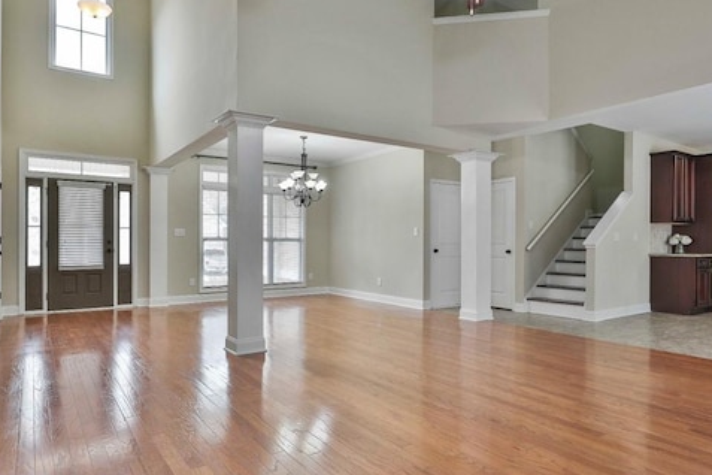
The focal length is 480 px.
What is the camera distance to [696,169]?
768cm

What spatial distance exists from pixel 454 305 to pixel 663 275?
3.20 metres

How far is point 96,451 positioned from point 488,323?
5.18 meters

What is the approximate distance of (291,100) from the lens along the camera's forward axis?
4.93m

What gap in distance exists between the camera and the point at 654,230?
7.63 metres

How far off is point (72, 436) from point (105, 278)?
5576 mm

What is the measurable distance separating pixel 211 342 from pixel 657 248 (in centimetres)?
691

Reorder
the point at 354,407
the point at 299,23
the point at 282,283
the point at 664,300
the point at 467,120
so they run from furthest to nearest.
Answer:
1. the point at 282,283
2. the point at 664,300
3. the point at 467,120
4. the point at 299,23
5. the point at 354,407

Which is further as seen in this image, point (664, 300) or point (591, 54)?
point (664, 300)

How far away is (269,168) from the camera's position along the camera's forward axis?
944 cm

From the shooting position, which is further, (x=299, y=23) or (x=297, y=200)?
(x=297, y=200)

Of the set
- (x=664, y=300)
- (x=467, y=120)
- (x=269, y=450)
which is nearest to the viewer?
(x=269, y=450)

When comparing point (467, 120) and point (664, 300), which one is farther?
point (664, 300)

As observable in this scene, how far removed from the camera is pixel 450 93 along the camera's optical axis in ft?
20.1

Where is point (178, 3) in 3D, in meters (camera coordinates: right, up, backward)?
(-2.45, 3.21, -6.54)

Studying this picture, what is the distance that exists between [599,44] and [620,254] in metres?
3.09

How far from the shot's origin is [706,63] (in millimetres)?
4646

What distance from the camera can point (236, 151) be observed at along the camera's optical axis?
186 inches

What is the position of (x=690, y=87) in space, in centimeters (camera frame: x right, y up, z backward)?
(328, 147, -478)

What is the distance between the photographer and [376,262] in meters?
8.98

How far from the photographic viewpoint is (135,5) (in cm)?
798

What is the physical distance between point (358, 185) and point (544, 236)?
3.56 meters

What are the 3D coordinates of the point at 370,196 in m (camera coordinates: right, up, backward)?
(0.28, 0.78, -9.15)
